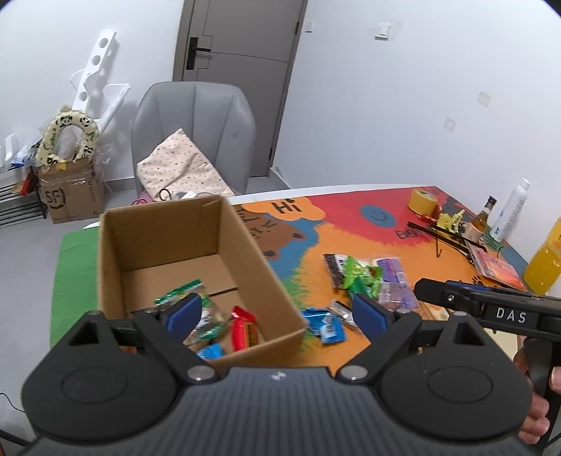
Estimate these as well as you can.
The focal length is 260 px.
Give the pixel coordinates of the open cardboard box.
(274, 281)
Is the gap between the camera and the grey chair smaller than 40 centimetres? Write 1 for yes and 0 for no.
0
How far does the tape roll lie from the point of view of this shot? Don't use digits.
sixty-two centimetres
